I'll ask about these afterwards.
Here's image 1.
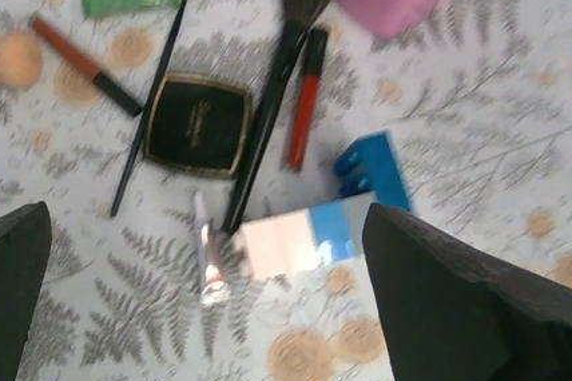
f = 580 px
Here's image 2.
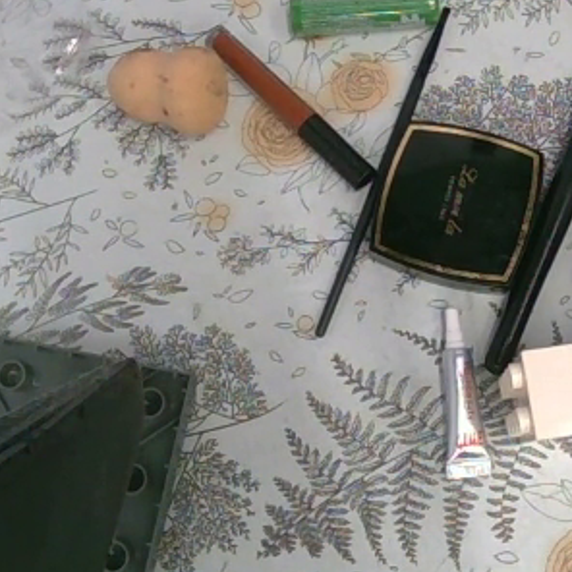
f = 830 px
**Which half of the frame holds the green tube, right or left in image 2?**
right

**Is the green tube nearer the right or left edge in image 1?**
left

